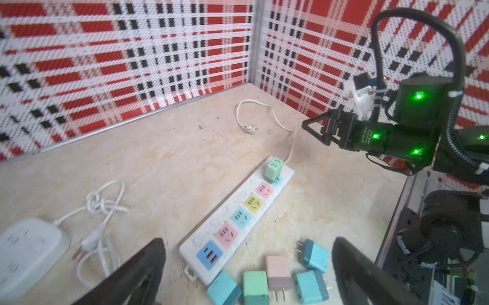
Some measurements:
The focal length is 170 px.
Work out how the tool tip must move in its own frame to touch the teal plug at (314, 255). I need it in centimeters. right 13 centimeters, down 22 centimeters, forward 14 centimeters
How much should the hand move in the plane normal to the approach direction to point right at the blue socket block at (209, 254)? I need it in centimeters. left 6 centimeters, down 20 centimeters
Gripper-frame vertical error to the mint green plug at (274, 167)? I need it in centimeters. down 12 centimeters
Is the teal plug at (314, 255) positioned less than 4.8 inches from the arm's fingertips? no
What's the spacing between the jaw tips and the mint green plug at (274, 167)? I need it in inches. 12 inches
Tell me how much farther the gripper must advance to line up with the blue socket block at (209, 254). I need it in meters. 0.13 meters
